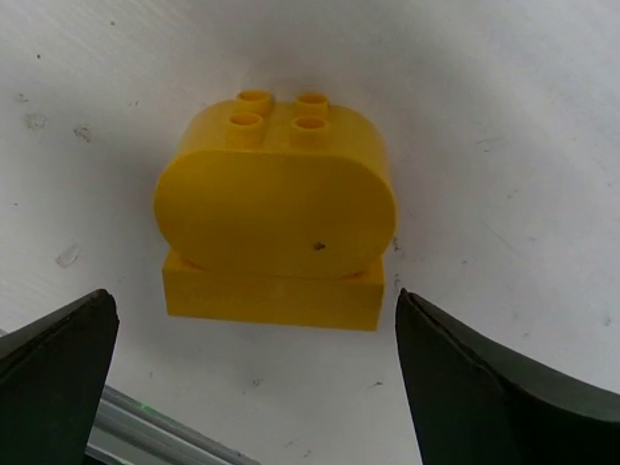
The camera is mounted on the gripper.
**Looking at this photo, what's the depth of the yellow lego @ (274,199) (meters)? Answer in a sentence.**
The yellow lego @ (274,199) appears at a camera distance of 0.130m.

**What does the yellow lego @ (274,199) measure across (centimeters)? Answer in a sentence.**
The true width of the yellow lego @ (274,199) is 6.2cm.

